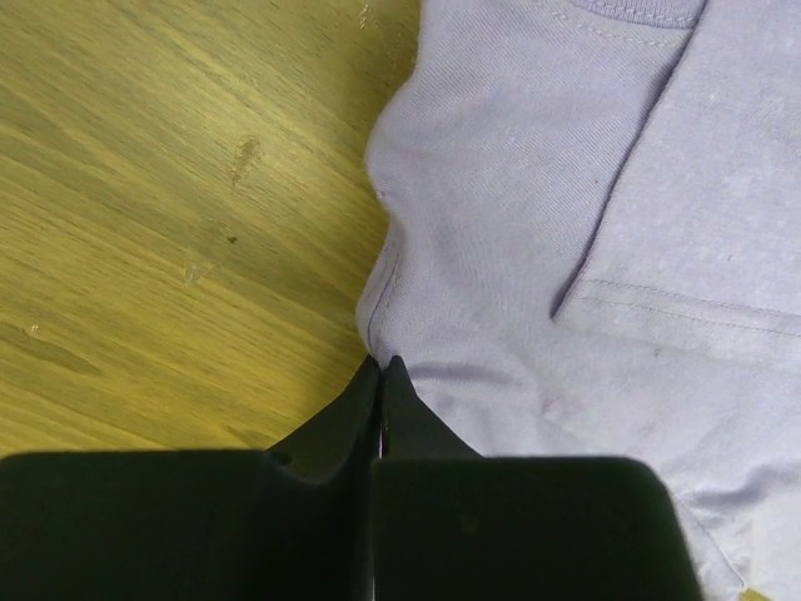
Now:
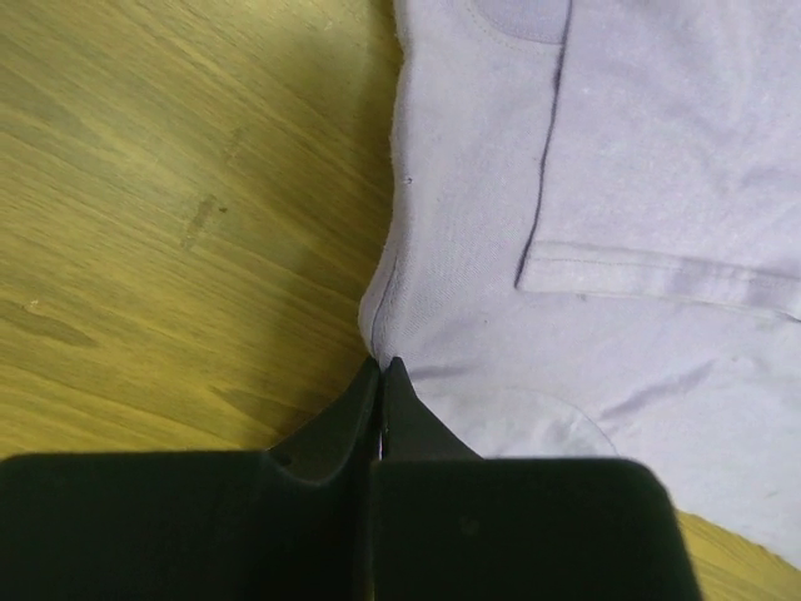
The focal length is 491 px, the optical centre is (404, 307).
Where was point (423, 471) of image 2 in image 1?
on the gripper
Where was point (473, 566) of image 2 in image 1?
on the gripper
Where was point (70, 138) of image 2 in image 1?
[54, 151]
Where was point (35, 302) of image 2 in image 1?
[35, 327]
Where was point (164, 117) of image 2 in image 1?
[159, 128]
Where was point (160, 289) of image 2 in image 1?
[166, 323]
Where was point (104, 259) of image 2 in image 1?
[103, 287]
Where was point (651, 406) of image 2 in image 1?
[763, 496]
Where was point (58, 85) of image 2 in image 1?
[34, 89]
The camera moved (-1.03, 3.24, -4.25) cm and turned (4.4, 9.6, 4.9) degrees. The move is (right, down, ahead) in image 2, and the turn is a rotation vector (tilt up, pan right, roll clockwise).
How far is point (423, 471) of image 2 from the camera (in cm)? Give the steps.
Same point in image 1: it moves with the camera, so can't triangulate
Estimated depth ≈ 3.3 cm
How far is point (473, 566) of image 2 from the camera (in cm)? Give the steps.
Same point in image 1: it moves with the camera, so can't triangulate
Estimated depth ≈ 3.0 cm
